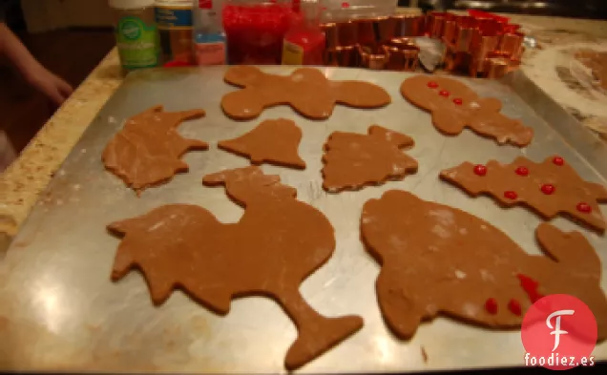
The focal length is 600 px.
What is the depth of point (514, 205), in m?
0.383
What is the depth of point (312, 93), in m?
0.473
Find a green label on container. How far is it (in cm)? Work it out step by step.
Position in the image: (137, 43)
Endpoints: (126, 17), (147, 67)
Size in pixels = √((147 - 126)² + (67 - 17)²) = 54 px
True size ≈ 4.2 cm
Distance from the camera = focal length · true size / size in pixels = 600 · 4.2 / 54 = 46.7 cm
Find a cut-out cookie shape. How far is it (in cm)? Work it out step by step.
Position in the image: (240, 255)
Endpoints: (110, 224), (362, 320)
Size in pixels = √((362 - 110)² + (320 - 224)²) = 270 px
True size ≈ 14.9 cm
Distance from the camera = focal length · true size / size in pixels = 600 · 14.9 / 270 = 33.1 cm
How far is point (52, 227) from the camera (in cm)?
33.6
